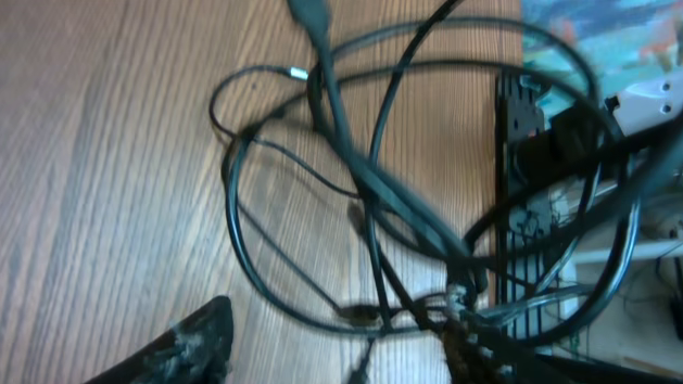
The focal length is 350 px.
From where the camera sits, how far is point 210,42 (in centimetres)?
39.1

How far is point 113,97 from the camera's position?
342 millimetres

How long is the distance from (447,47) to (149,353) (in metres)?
0.558

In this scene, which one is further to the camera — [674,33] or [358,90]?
[674,33]

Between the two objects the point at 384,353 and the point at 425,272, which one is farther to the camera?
the point at 425,272

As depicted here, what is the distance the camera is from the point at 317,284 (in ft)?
1.200

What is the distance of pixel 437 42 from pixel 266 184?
33.9 cm

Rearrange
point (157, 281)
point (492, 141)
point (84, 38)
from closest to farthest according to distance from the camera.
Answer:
point (157, 281)
point (84, 38)
point (492, 141)

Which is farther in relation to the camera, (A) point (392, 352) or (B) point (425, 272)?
(B) point (425, 272)

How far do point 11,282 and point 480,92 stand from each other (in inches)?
22.62

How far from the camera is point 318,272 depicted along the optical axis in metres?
0.369

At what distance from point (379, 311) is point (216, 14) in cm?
38.1

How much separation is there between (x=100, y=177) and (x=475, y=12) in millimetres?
577

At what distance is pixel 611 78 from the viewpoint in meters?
1.057

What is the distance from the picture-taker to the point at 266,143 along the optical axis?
15.17 inches

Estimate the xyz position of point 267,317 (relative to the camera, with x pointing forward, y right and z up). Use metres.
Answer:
(0.340, -0.071, -0.121)

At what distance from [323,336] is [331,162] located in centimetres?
18.8

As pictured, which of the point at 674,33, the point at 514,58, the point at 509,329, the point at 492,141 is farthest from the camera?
the point at 674,33

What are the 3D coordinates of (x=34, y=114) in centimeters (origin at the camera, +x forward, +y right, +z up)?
(31.6, -27.6, 7.0)

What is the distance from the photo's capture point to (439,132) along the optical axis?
0.475 m

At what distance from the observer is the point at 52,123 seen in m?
0.319

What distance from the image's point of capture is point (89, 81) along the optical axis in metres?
0.338

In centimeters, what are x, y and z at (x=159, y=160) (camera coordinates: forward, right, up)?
(34.2, -17.7, 3.1)
